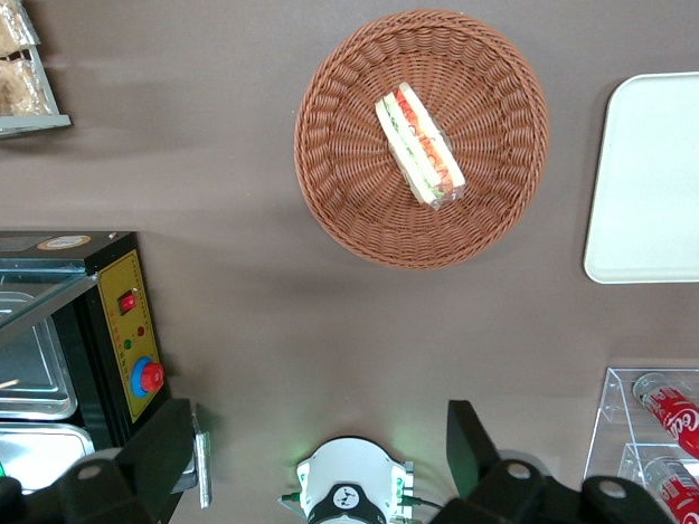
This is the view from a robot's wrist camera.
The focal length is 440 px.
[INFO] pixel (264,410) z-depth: 725 mm
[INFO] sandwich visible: yes
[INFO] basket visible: yes
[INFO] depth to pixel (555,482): 105 mm
